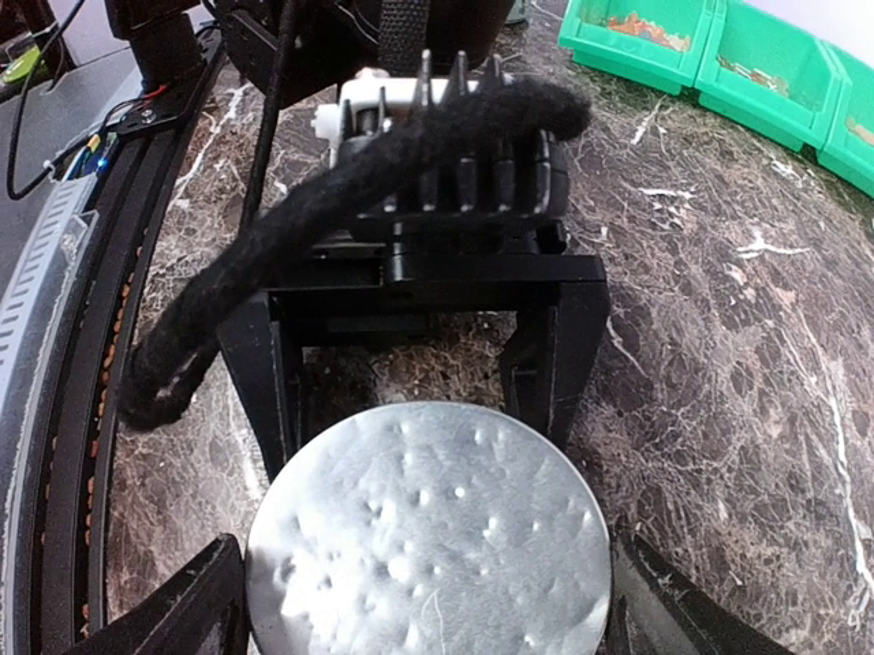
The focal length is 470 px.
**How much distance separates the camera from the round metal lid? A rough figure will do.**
The depth at the round metal lid is 9 cm.

